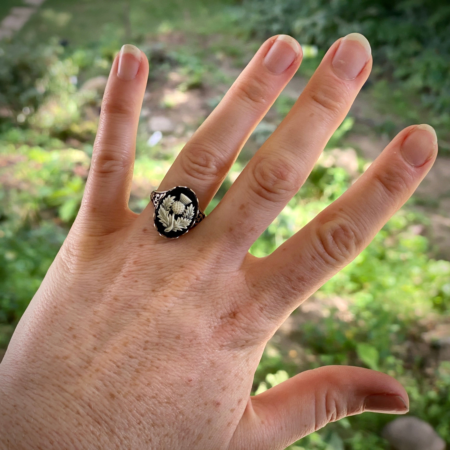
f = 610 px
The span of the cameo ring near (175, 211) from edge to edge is seventeen millimetres.
